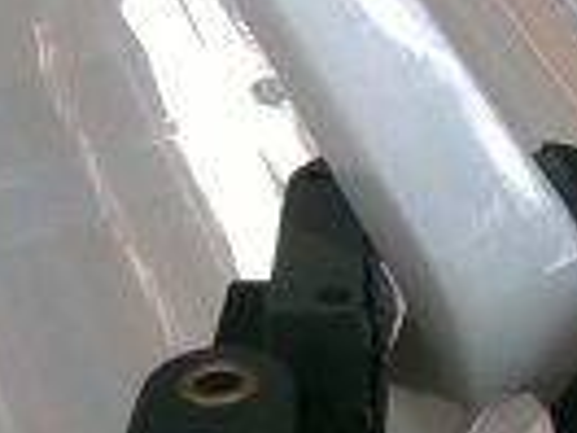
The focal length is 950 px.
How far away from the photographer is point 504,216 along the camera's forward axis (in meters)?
0.088

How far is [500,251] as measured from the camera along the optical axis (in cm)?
8.6

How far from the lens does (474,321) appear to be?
0.277 ft

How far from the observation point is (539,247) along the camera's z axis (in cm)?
8.6

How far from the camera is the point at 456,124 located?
92mm

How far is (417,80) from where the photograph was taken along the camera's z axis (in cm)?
9.4

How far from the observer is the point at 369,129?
0.300 feet

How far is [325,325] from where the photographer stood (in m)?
0.077
